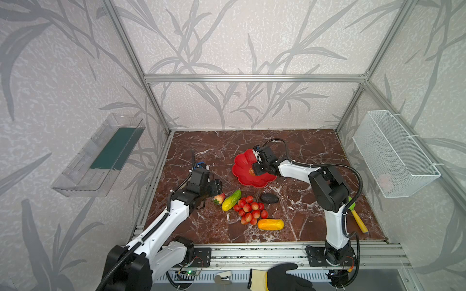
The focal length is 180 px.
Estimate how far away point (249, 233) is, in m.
0.82
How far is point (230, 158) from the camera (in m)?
1.09
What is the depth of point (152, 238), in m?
0.45
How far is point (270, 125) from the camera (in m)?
1.26
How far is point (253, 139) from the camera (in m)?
1.20
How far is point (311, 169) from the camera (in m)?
0.59
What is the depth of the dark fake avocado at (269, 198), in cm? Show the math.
Edge pixels: (260, 198), (278, 198)
Physical size ≈ 9.0 cm
Apparent size = 278 - 260 = 18 px
Depth = focal length · physical size / apparent size = 180 · 9.0 / 18 = 90.0 cm
